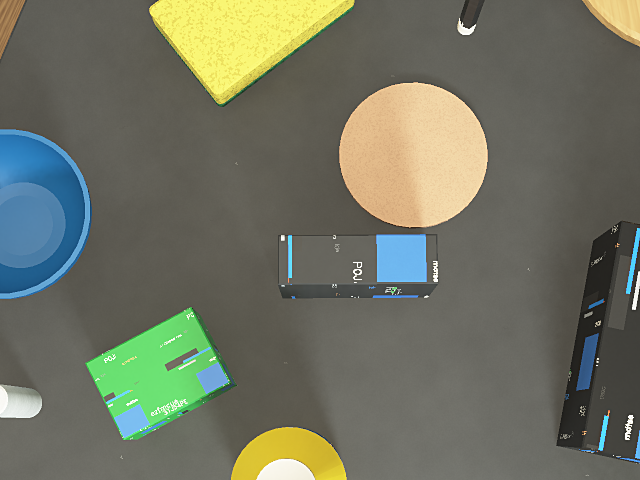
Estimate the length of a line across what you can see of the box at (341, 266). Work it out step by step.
Physical span ≈ 8.8 cm
Edge pixels: (278, 266), (437, 266)
Apparent span = 437 - 278 = 159 px
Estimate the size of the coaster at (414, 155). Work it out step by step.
Physical span ≈ 9.1 cm
Edge pixels: (339, 155), (486, 155)
Apparent span = 486 - 339 = 147 px
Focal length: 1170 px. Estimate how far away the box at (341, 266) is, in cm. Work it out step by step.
Depth = focal length × physical span / apparent span = 1170 × 8.8 / 159 = 64.8 cm
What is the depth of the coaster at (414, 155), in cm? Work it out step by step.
Depth = focal length × physical span / apparent span = 1170 × 9.1 / 147 = 72.4 cm
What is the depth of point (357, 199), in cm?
71.7
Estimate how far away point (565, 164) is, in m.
0.724
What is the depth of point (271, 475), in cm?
56.0
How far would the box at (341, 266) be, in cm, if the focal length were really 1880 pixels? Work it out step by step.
Depth = focal length × physical span / apparent span = 1880 × 8.8 / 159 = 104.1 cm
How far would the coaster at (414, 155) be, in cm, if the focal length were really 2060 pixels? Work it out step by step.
Depth = focal length × physical span / apparent span = 2060 × 9.1 / 147 = 127.5 cm
